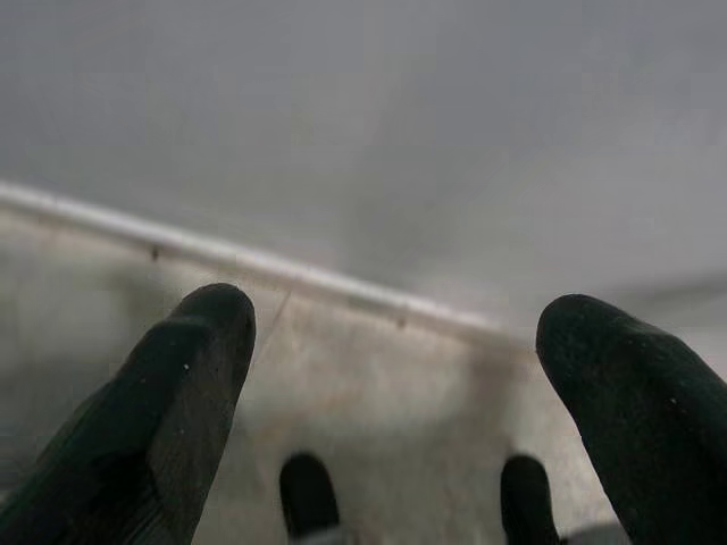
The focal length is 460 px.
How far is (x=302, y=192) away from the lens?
0.388 meters

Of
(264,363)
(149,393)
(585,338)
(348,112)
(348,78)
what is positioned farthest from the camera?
(264,363)

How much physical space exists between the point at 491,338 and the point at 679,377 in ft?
2.009

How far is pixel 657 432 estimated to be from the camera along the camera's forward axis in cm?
6.5

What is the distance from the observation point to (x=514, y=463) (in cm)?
66.4

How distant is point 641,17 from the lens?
170 mm

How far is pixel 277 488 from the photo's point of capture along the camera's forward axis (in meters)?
0.623

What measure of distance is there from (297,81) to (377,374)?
495 mm

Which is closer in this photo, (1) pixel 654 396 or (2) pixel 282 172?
(1) pixel 654 396

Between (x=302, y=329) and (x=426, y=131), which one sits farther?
(x=302, y=329)

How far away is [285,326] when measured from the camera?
0.672 meters

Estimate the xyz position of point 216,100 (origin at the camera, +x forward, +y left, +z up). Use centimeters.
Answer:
(28.9, 9.5, 10.8)

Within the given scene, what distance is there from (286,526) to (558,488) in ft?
1.273

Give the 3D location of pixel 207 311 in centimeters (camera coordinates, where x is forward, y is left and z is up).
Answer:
(8.4, 2.9, -0.7)

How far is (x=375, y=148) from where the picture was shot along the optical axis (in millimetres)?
296

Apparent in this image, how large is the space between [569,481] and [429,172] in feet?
1.878

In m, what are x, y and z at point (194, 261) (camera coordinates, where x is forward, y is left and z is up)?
(0.653, 0.243, 0.014)

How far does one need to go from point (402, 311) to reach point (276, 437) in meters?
0.250

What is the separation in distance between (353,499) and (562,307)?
0.620 metres

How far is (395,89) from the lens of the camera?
239 millimetres

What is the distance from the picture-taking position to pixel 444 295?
0.550 metres

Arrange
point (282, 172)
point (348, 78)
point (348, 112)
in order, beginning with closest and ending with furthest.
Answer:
point (348, 78) → point (348, 112) → point (282, 172)

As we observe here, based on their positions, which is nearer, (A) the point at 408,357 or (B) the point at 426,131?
(B) the point at 426,131
